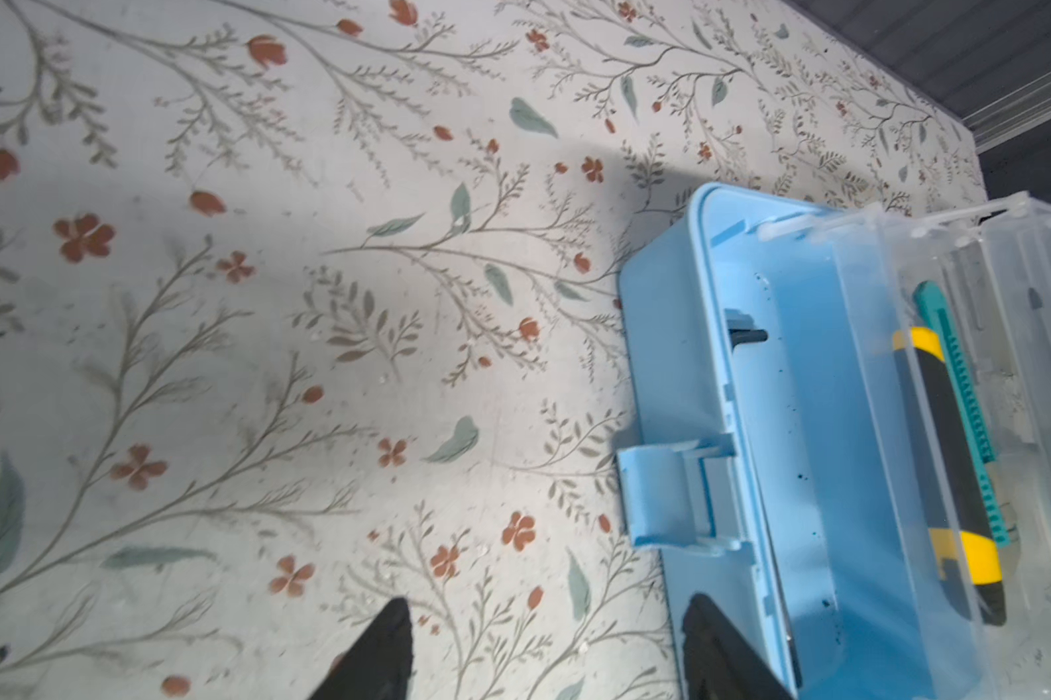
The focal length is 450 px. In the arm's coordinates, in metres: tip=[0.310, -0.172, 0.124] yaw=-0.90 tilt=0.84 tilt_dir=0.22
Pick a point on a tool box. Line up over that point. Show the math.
Tool box: at (786, 491)
Spot straight below the gripper: (427, 561)
Gap right in the image: about 0.233 m
Gap up in the image: about 0.027 m
Image right, in the arm's axes = (cos(yaw), sin(yaw)) = (cos(-0.90), sin(-0.90)) = (0.622, -0.783)
Image up, in the arm's axes = (-sin(yaw), cos(yaw)) = (0.783, 0.622)
Move = gap right * image right + gap up * image up = 0.233 * (0.622, -0.783) + 0.027 * (0.783, 0.622) = (0.166, -0.166) m
New position = tip + move = (0.310, -0.172) + (0.166, -0.166) = (0.476, -0.338) m
Distance to move = sqrt(0.166^2 + (-0.166)^2) = 0.235 m
Lined up already (within 0.02 m)? 0.235 >= 0.02, so no
